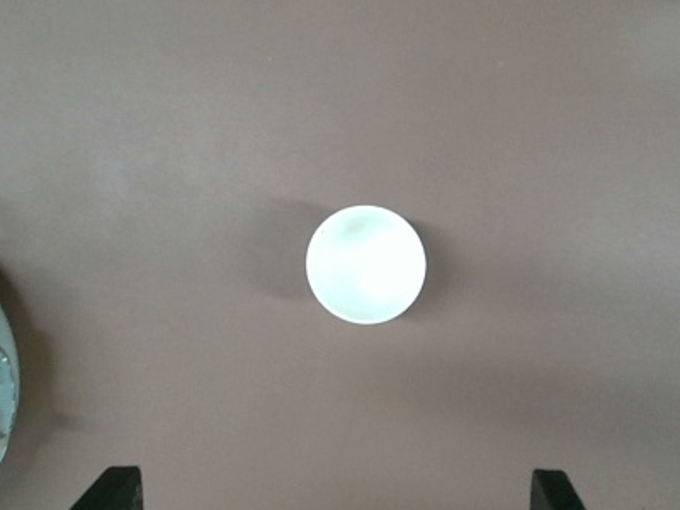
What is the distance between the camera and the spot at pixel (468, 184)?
19.9 in.

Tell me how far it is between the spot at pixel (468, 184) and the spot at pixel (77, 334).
12.7 in.

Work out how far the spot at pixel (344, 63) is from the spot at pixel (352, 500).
13.4 in.

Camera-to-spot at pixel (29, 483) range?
20.6 in.

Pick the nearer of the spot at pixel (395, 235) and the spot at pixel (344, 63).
The spot at pixel (395, 235).

